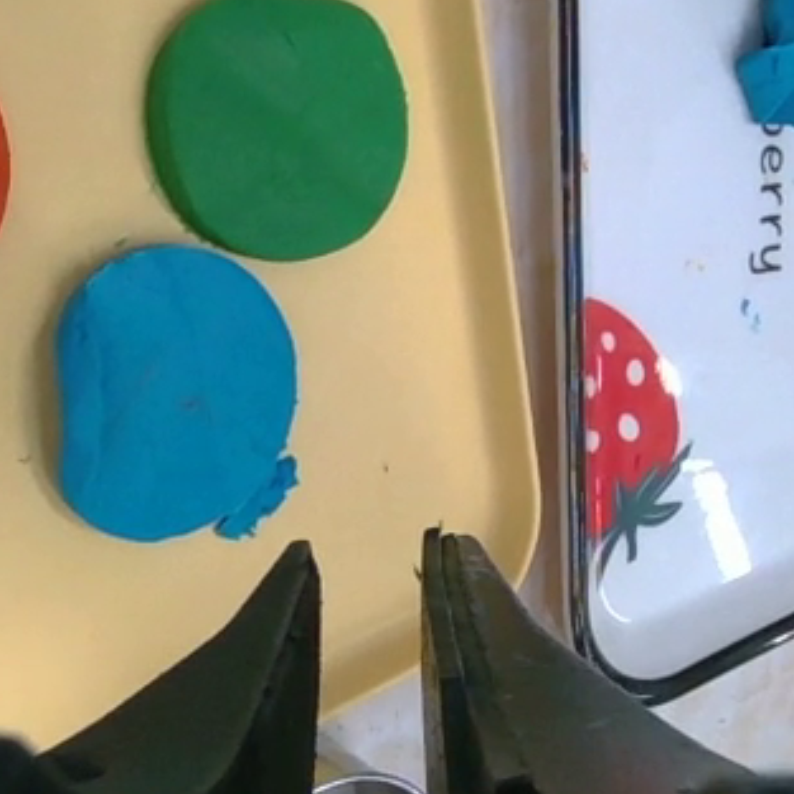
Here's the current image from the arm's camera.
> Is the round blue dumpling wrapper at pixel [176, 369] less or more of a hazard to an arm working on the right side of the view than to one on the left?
Less.
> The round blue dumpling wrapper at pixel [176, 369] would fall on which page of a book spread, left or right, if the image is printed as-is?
Left.
